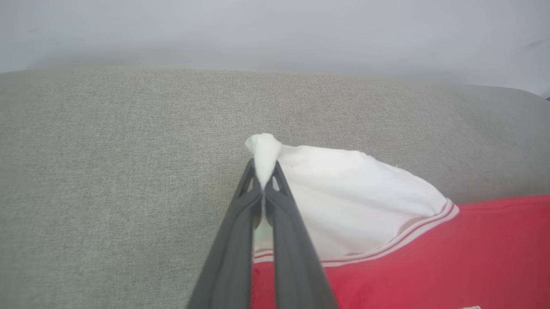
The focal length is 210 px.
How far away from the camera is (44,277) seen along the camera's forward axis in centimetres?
15.8

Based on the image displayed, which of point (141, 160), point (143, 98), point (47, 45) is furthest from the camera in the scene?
point (47, 45)

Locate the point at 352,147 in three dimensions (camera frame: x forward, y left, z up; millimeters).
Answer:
(264, -98, -2)

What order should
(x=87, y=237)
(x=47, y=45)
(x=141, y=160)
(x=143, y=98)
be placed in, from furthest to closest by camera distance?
(x=47, y=45)
(x=143, y=98)
(x=141, y=160)
(x=87, y=237)

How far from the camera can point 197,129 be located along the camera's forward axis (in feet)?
0.80

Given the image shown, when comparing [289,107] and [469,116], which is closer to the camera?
[289,107]

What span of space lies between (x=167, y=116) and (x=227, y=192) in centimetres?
11.7

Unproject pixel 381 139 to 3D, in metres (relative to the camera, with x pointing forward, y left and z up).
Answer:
(0.280, -0.144, 0.009)

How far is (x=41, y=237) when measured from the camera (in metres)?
0.17

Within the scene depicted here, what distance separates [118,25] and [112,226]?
0.35 metres

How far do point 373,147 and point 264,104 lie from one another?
5.96 inches

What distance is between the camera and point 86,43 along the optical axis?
1.141 ft

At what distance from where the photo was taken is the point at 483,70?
0.52 m

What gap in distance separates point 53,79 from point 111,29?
0.523ft

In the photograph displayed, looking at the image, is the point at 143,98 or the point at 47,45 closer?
the point at 143,98

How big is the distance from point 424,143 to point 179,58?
0.46 meters

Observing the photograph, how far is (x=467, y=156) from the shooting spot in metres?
0.29

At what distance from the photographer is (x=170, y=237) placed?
0.19 metres

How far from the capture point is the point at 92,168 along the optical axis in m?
0.20

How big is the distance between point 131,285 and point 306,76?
317mm

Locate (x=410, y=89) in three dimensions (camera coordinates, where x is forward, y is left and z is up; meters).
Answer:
(0.352, -0.231, 0.097)

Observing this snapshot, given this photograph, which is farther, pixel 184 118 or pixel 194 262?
pixel 184 118

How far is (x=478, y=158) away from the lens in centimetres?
29.8
